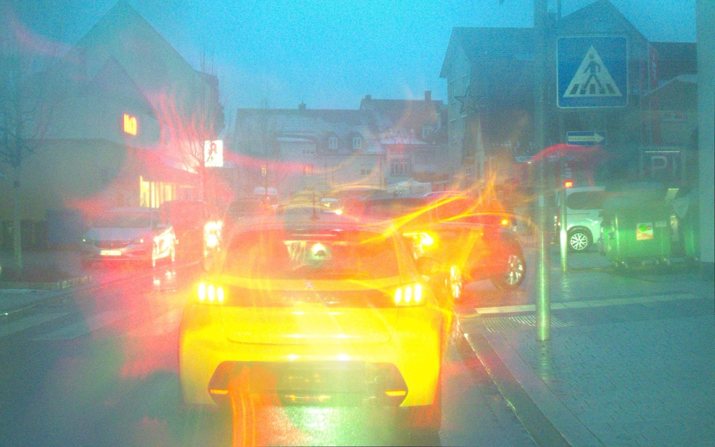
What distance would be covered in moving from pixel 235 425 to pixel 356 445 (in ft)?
2.40

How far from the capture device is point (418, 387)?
7642 millimetres

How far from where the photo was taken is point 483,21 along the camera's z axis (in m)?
13.4

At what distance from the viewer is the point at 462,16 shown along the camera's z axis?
524 inches

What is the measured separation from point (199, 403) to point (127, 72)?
59.5 meters

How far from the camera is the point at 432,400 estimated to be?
774 cm

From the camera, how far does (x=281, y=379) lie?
7.60 meters

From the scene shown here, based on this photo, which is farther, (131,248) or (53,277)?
(131,248)

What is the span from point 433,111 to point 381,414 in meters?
6.05

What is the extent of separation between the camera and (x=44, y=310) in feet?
64.7

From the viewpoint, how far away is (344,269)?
765cm

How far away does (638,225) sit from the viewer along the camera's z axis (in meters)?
24.2

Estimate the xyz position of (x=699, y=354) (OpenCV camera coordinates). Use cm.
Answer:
(330, 128, 1221)

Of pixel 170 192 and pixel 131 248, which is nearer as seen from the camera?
pixel 131 248

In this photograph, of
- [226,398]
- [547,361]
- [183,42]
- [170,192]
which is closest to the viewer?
[226,398]

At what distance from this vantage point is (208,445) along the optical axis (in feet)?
25.0

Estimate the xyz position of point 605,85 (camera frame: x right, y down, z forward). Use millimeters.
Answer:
(2606, -1378, 13265)

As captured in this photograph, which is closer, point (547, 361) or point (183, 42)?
point (547, 361)

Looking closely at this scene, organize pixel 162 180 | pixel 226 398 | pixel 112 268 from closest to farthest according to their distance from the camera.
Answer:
pixel 226 398
pixel 112 268
pixel 162 180

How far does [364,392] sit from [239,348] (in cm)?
80

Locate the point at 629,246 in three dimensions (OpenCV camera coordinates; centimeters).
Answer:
(522, 52, 2432)

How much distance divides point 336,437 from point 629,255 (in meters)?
17.5

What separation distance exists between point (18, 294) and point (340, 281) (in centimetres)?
1573
